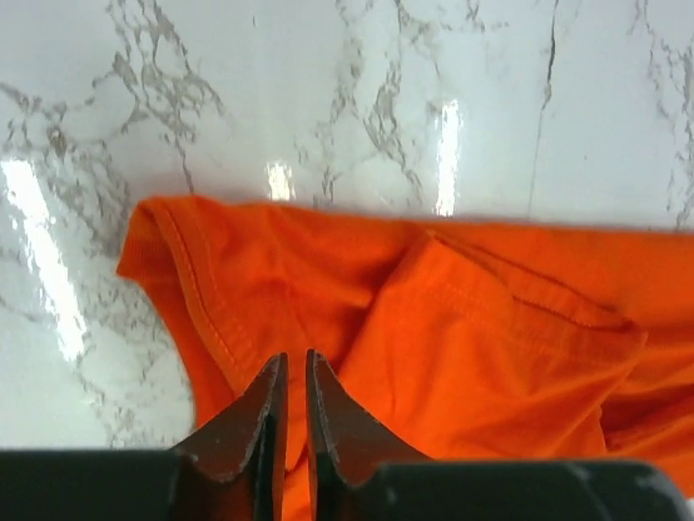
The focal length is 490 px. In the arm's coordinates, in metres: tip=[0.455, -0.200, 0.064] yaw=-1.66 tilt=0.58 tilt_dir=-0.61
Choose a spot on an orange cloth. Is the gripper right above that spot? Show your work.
Orange cloth: at (491, 341)
Where the gripper would land: (265, 319)
Gap right in the picture ~ 0.103 m
Gap up in the picture ~ -0.025 m
Picture right, in the arm's axes = (cos(yaw), sin(yaw)) = (cos(-1.66), sin(-1.66)) = (-0.089, -0.996)
Picture up, in the arm's axes = (-sin(yaw), cos(yaw)) = (0.996, -0.089)
Move = gap right * picture right + gap up * picture up = 0.103 * (-0.089, -0.996) + (-0.025) * (0.996, -0.089) = (-0.034, -0.100) m
New position = tip + move = (0.455, -0.200) + (-0.034, -0.100) = (0.421, -0.300) m
Distance to move = sqrt((-0.034)**2 + (-0.100)**2) = 0.106 m
Lined up (within 0.02 m)? 0.106 >= 0.02, so no
